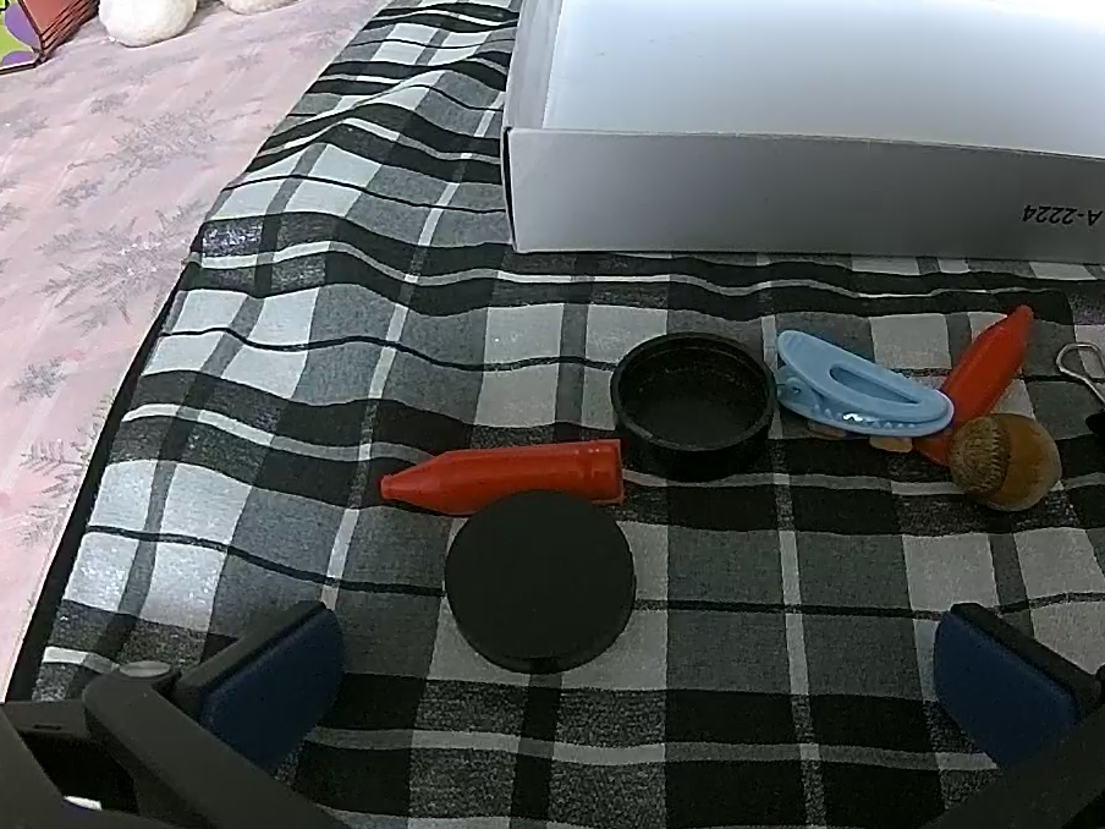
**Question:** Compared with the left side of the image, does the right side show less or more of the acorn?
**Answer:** More.

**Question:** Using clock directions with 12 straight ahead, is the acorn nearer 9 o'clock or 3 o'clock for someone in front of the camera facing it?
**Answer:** 9 o'clock.

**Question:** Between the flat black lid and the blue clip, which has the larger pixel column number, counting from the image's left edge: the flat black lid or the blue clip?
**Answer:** The blue clip.

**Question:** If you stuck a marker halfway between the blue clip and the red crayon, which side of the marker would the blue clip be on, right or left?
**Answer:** Right.

